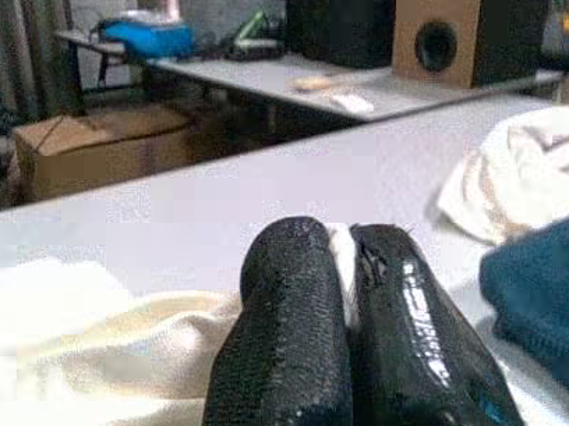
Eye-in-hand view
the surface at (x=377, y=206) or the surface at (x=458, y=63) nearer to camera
The surface at (x=377, y=206).
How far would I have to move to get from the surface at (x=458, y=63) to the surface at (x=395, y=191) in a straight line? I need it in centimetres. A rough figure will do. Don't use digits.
Fifty-eight centimetres.
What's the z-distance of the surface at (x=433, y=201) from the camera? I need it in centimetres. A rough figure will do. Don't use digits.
Sixty-one centimetres.
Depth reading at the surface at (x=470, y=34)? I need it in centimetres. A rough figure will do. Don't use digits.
One hundred six centimetres.
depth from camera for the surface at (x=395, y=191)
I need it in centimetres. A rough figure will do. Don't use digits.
Sixty-four centimetres.
